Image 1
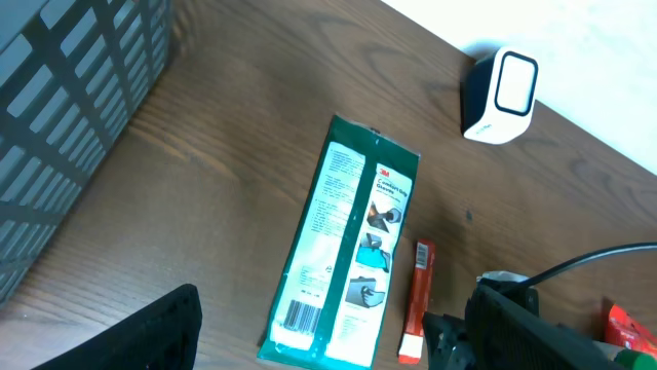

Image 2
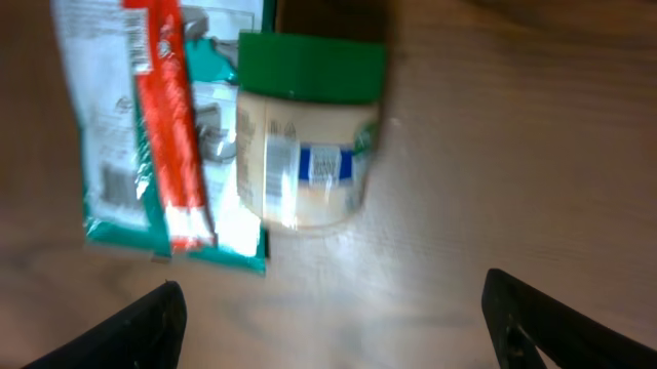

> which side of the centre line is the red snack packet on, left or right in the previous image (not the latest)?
right
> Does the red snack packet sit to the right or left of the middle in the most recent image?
left
